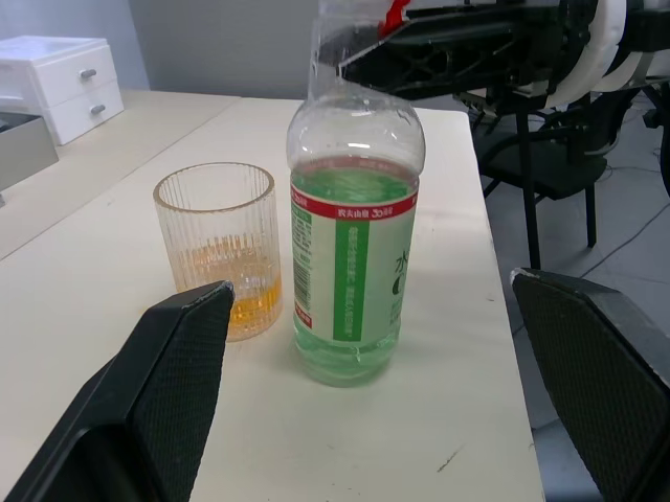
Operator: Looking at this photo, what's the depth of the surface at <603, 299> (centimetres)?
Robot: Roughly 7.3 cm.
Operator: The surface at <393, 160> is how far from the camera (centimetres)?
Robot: Roughly 16.8 cm.
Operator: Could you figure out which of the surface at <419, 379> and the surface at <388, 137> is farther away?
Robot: The surface at <419, 379>.
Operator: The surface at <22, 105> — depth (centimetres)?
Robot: Roughly 50.9 cm.
